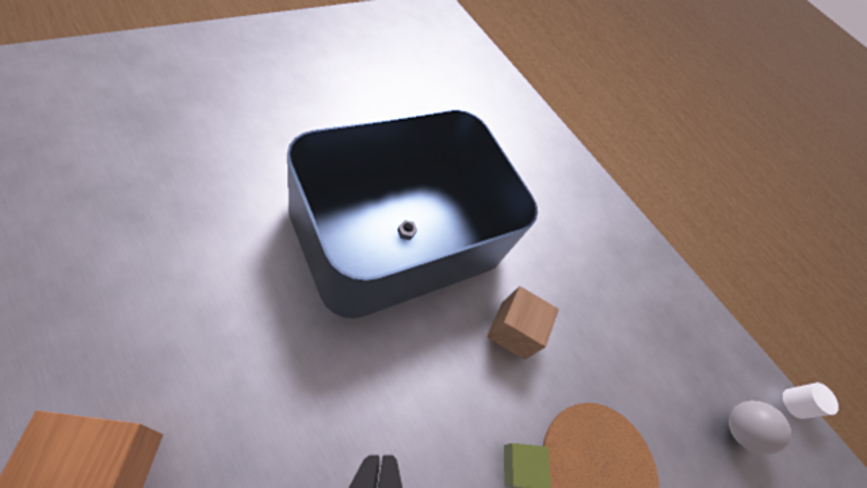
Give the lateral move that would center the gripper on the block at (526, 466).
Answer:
8.1 centimeters to the right
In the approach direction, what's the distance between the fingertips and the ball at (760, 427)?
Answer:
Approx. 22.7 centimeters
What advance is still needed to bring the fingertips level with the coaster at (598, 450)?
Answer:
Approx. 21.3 centimeters
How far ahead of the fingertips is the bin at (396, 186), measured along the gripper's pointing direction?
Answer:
Approx. 33.4 centimeters
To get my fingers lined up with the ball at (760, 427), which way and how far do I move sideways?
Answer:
28.4 centimeters to the right
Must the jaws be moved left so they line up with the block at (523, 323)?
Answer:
No
